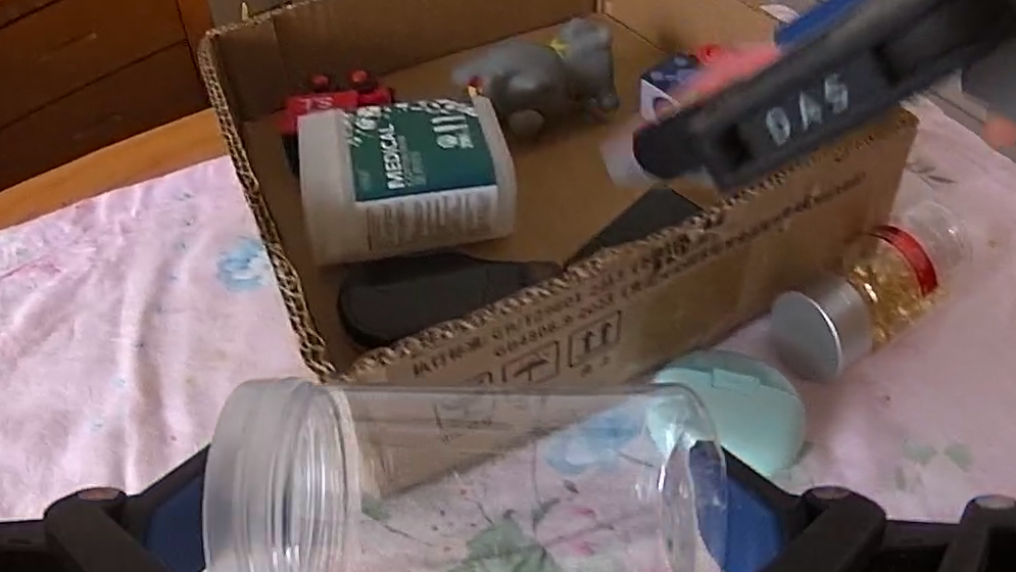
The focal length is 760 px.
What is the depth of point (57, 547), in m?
0.078
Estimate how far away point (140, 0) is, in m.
0.993
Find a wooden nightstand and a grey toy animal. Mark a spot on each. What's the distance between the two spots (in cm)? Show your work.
Wooden nightstand: pixel (64, 52), depth ≈ 96.3 cm
Grey toy animal: pixel (535, 84), depth ≈ 34.2 cm
Gap across the image ≈ 65.7 cm
Depth gap = 96.3 − 34.2 = 62.1 cm
Distance = √(gap across the image² + depth gap²) = √(65.7² + 62.1²) = 90.4 cm
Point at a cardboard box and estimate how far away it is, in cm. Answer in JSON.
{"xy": [637, 305], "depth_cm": 24.7}
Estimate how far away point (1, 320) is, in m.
0.332
